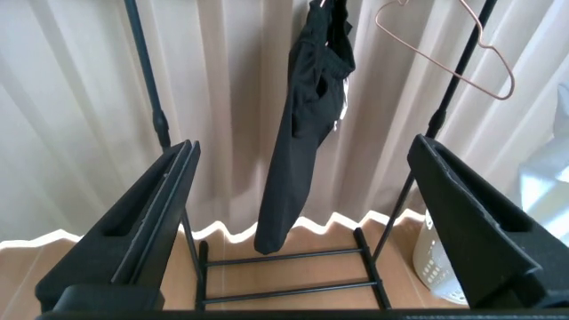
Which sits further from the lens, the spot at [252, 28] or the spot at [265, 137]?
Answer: The spot at [265, 137].
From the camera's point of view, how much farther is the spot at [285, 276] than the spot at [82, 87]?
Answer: 15.3 inches.
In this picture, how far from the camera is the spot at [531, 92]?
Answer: 42.3 inches.
